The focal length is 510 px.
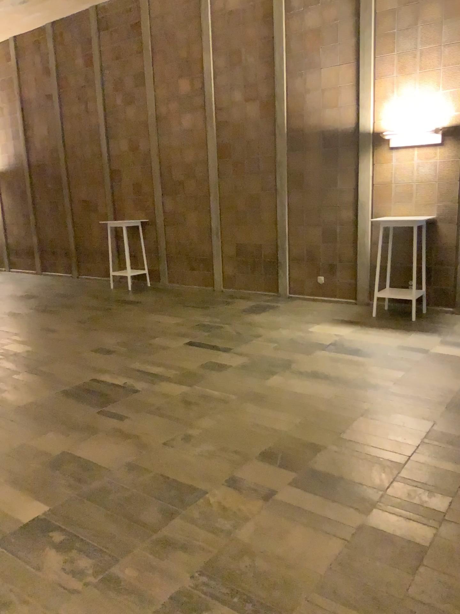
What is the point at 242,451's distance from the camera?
3.07 metres

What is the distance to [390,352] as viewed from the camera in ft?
15.8

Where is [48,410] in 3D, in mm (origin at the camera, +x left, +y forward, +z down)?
(1345, 3781, 815)

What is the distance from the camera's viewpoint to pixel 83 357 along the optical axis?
4879mm

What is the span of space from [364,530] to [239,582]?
656 mm

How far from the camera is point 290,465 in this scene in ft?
9.48

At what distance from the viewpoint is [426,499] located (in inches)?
99.9

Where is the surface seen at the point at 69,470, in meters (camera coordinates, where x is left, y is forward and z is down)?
(0.92, 2.93, 0.98)

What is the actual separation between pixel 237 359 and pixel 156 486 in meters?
2.14

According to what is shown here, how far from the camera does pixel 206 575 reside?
2064mm

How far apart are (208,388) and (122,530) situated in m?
1.79

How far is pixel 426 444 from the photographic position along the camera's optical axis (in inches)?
121

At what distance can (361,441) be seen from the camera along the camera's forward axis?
10.3 feet

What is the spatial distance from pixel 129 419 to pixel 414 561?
2083 mm

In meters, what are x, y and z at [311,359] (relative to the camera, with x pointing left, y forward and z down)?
(-0.76, 4.69, 0.55)

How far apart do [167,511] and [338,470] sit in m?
0.96

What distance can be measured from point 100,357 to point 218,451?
2166mm

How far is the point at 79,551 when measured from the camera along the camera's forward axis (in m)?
2.25
